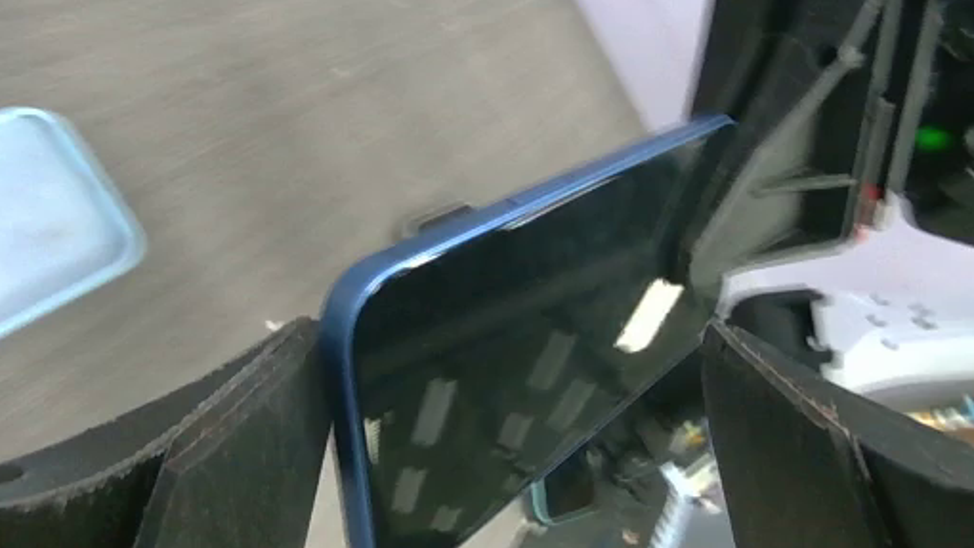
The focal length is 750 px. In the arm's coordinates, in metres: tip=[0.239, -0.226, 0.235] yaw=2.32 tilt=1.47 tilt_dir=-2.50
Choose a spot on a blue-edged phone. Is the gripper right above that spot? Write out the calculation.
Blue-edged phone: pixel (487, 340)
Where the gripper would land: (514, 334)
Error right in the picture: about -0.006 m
Error up in the picture: about -0.003 m
Picture right, in the arm's axes = (cos(yaw), sin(yaw)) = (cos(2.32), sin(2.32)) = (-0.681, 0.732)
Picture up, in the arm's axes = (-sin(yaw), cos(yaw)) = (-0.732, -0.681)
Move = error right * picture right + error up * picture up = -0.006 * (-0.681, 0.732) + (-0.003) * (-0.732, -0.681) = (0.006, -0.002) m
Goal = tip + move = (0.239, -0.226) + (0.006, -0.002) = (0.245, -0.228) m
Distance to move = sqrt(0.006^2 + (-0.002)^2) = 0.006 m
Lined up (within 0.02 m)? 0.006 < 0.02, so yes
